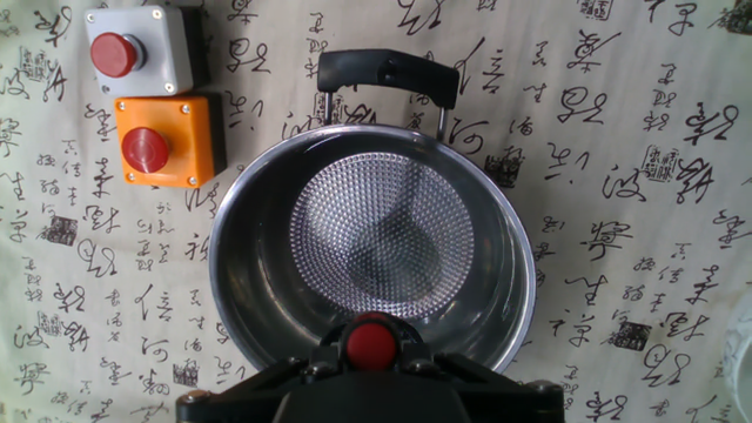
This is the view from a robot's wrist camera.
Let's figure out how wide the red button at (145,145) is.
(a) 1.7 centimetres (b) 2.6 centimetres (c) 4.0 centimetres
(c)
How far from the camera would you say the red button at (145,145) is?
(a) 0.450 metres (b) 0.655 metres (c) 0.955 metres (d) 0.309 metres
(a)
